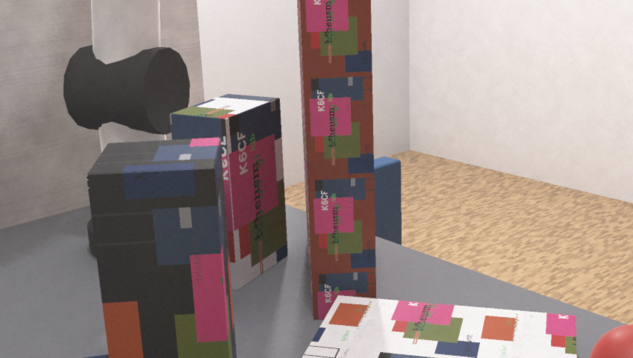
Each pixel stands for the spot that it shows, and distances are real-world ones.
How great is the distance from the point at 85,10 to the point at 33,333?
427mm

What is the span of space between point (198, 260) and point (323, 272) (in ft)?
0.744

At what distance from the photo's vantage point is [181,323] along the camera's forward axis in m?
0.528

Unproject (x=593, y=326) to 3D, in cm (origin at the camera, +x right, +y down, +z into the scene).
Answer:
(22.9, 12.2, 71.1)

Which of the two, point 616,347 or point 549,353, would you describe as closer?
point 616,347

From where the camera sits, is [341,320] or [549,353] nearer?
[549,353]

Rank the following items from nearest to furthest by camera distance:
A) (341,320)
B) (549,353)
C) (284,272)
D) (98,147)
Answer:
(549,353) < (341,320) < (284,272) < (98,147)

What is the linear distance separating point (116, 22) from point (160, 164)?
0.360 metres

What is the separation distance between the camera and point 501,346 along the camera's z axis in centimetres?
63.0

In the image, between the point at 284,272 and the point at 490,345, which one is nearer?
the point at 490,345

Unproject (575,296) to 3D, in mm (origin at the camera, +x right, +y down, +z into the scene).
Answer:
(746, 339, 2477)

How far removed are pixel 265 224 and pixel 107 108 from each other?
191 millimetres

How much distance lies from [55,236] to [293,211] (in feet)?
0.889

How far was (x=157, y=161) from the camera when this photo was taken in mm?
516

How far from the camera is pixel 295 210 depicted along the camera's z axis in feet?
3.323

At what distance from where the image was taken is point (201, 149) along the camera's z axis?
53.8cm

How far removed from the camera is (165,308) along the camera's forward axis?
52.4 cm

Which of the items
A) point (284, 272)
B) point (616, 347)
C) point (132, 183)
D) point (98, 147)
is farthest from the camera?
point (98, 147)

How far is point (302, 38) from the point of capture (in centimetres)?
66.8

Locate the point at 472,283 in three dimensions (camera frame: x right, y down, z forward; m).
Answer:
(0.146, 0.097, 0.801)

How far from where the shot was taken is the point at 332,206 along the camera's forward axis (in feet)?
2.329

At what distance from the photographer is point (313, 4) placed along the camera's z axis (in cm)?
66.1

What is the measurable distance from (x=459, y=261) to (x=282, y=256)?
1.953 metres
